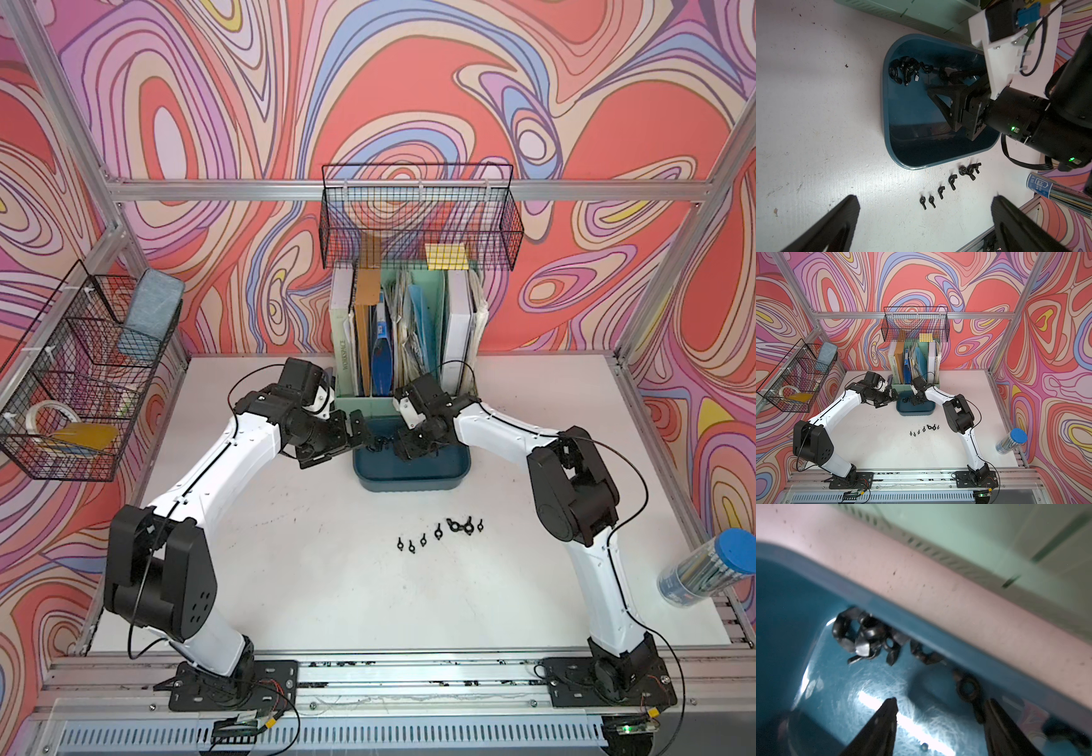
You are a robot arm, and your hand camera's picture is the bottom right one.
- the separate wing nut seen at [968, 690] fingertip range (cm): 2
